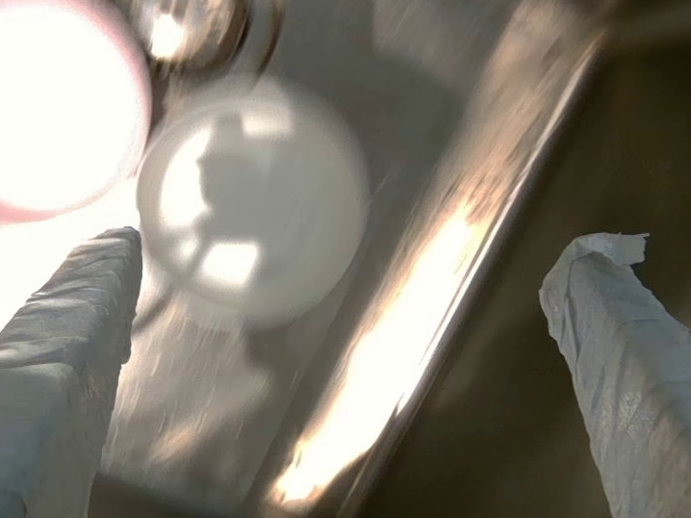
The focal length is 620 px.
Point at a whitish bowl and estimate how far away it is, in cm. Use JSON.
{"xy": [253, 199], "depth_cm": 37.4}
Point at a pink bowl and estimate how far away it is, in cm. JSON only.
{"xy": [17, 98], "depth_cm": 33.2}
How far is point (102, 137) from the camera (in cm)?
34.1
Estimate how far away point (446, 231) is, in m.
0.398
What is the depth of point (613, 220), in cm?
31.1
